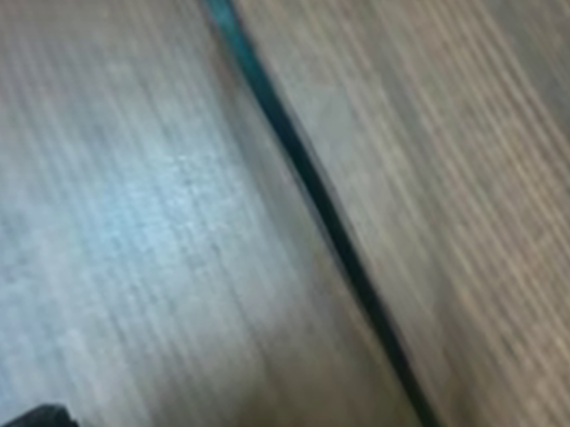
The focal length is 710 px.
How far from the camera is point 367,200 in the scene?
132mm

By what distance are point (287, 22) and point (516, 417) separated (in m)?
0.09

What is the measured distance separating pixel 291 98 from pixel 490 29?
0.04 meters

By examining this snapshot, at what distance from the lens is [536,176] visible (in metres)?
0.13

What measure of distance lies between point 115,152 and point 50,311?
2.9 cm

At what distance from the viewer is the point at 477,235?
0.13 meters

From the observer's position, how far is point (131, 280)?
127 mm

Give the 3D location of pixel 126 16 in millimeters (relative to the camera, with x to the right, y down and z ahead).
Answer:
(-29, -37, 135)

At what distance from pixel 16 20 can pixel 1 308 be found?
0.05m

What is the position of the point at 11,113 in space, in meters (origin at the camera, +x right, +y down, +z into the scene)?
(-0.047, -0.018, 0.131)

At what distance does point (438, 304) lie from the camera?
0.424ft

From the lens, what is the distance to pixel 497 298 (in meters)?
0.13

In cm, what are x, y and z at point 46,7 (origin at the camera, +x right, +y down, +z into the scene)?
(-4.3, -3.8, 13.5)

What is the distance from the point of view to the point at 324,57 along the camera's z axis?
0.446 ft

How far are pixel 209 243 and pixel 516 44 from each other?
0.07 metres

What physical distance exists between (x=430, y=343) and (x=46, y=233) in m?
0.07

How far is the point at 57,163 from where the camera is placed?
0.13 metres

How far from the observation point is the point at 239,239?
129mm
